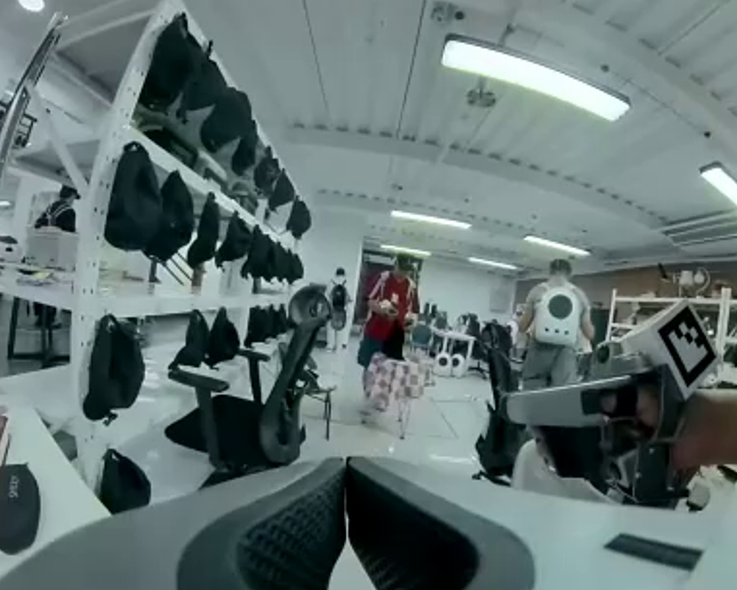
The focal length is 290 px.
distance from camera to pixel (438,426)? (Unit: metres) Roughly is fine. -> 2.76
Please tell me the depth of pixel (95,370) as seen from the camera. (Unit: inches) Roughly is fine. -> 19
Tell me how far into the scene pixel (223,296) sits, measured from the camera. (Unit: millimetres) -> 1192
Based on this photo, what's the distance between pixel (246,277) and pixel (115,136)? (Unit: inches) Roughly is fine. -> 39
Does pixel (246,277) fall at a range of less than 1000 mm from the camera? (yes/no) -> no
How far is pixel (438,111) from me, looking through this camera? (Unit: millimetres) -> 2467
